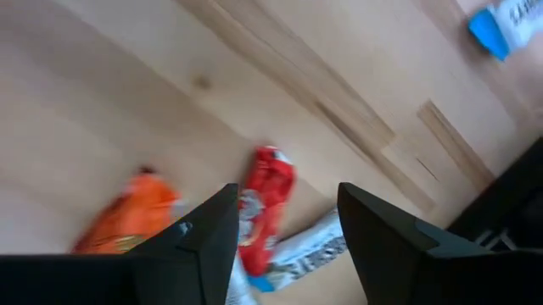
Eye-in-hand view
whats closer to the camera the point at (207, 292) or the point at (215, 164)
The point at (207, 292)
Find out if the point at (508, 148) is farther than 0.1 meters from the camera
Yes
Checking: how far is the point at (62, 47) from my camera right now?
0.120 meters
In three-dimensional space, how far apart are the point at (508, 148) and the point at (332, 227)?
0.138 meters
